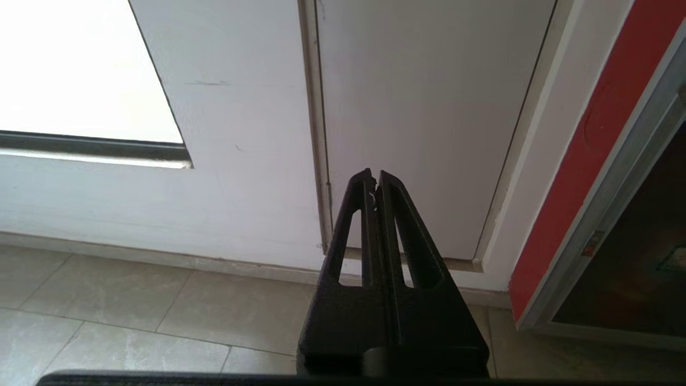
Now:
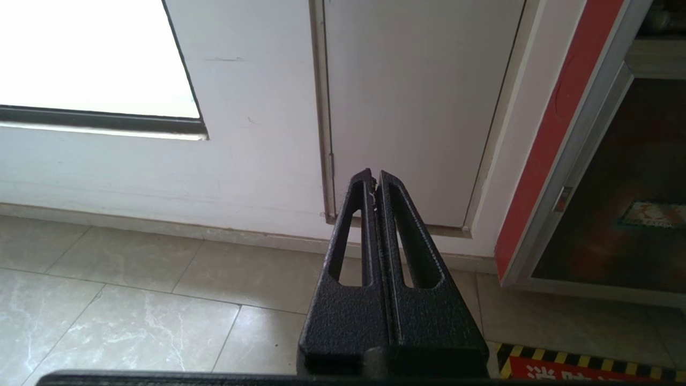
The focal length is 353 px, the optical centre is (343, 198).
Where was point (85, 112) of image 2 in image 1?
[60, 137]
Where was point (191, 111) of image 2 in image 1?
[174, 136]
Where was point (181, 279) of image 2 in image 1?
[167, 315]
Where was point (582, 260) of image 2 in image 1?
[612, 305]
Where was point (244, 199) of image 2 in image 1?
[234, 229]
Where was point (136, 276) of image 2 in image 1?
[119, 312]
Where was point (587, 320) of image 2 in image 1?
[614, 365]
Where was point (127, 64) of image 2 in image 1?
[102, 86]
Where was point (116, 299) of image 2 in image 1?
[94, 339]
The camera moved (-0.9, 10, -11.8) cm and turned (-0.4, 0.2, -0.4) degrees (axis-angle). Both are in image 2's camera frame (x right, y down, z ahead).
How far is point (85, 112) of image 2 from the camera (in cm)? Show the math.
Match in image 1: (60, 137)
Lens distortion: small
With the camera's turn undone = (60, 137) rotated by (0.4, -0.2, 0.4) degrees = (58, 132)
Shift in x = 58 - 85 = -27 px
Pixels from centre = 58 - 343 = -285 px
Depth = (focal length · move right - pixels from centre · move ahead) / shift = (353 · (-0.9) - (-285) · (-11.8)) / (-27) = (-317.7 - 3363) / (-27) = -3680.7 / (-27) = 136.3 cm
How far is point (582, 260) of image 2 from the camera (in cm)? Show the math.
Match in image 1: (612, 305)
Lens distortion: small
With the camera's turn undone = (612, 305) rotated by (0.4, -0.2, 0.4) degrees = (609, 304)
Shift in y = 304 - 260 = 44 px
Pixels from centre = 304 - 198 = 106 px
Depth = (focal length · move down - pixels from centre · move ahead) / shift = (353 · 10 - 106 · (-11.8)) / 44 = (3530 - (-1250.8)) / 44 = 4780.8 / 44 = 108.7 cm
